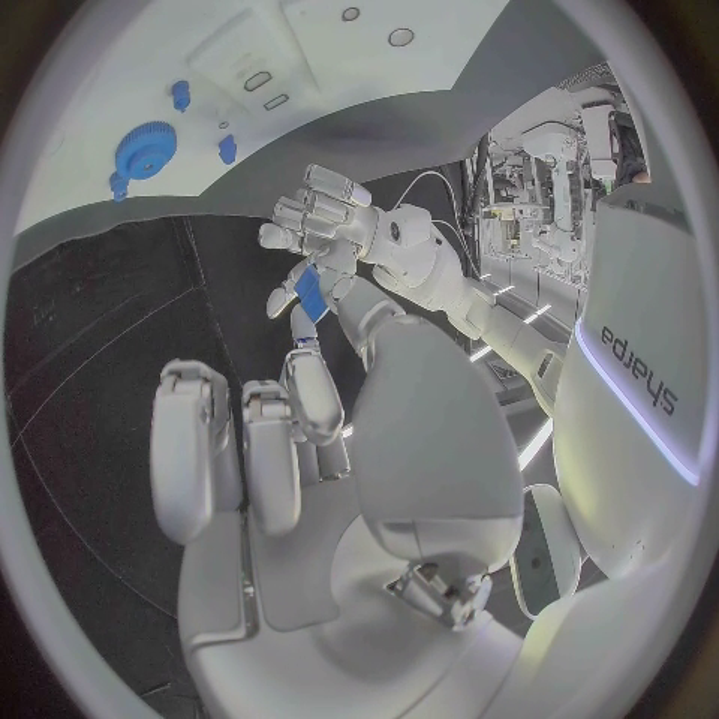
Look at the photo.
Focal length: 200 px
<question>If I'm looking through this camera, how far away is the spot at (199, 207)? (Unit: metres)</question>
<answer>0.272 metres</answer>
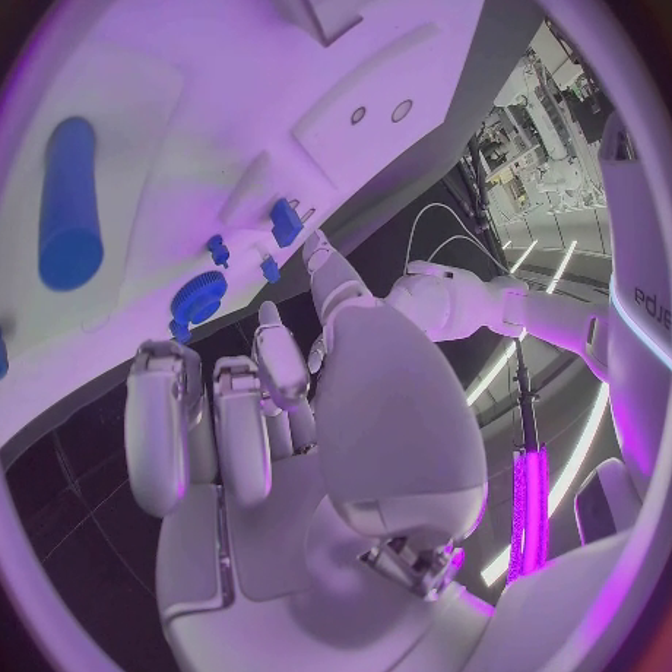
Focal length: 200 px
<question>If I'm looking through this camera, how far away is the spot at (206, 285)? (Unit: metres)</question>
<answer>0.152 metres</answer>
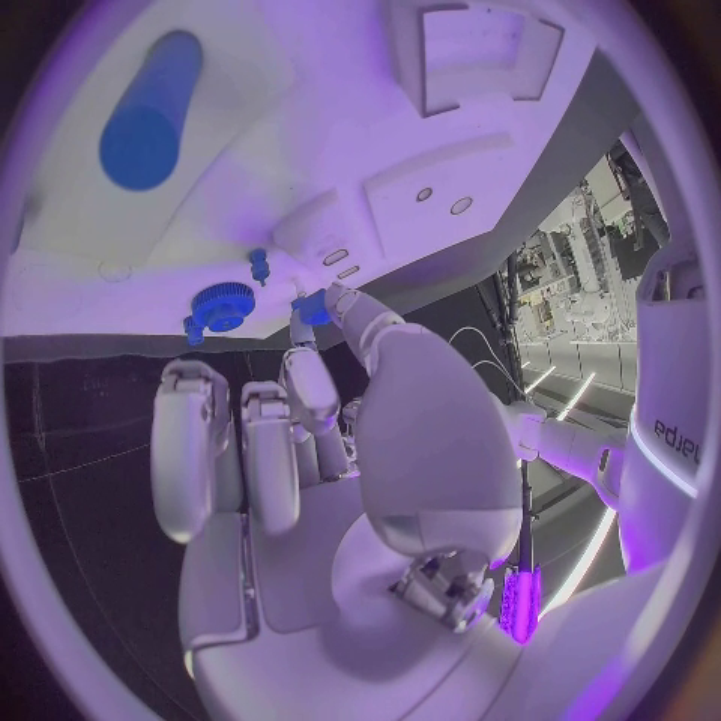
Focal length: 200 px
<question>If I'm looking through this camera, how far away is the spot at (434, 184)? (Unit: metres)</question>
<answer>0.114 metres</answer>
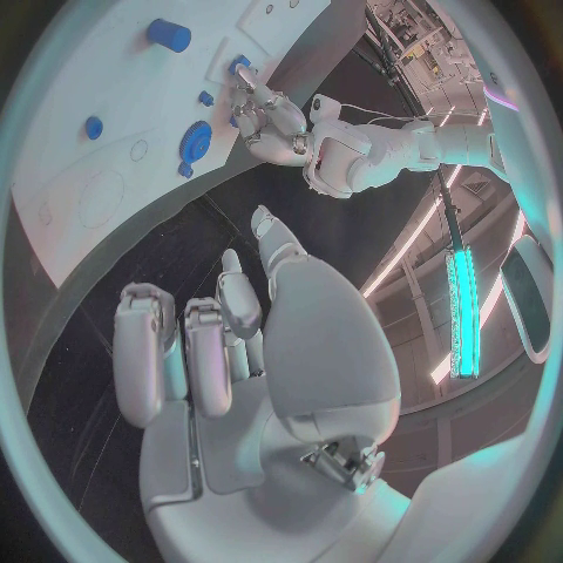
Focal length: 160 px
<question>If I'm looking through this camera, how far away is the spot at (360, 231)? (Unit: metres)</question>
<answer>1.042 metres</answer>
